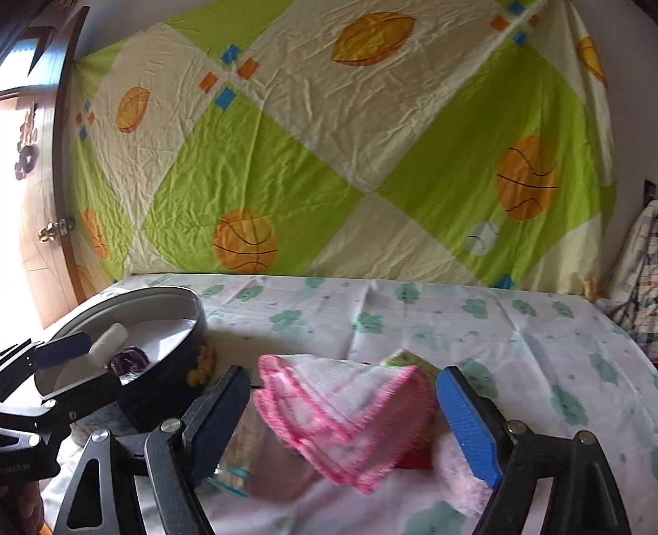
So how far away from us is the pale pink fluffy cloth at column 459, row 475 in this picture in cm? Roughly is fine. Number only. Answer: 12
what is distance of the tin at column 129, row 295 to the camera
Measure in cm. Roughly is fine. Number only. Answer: 37
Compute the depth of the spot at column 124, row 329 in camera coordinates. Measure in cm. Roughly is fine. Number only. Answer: 33
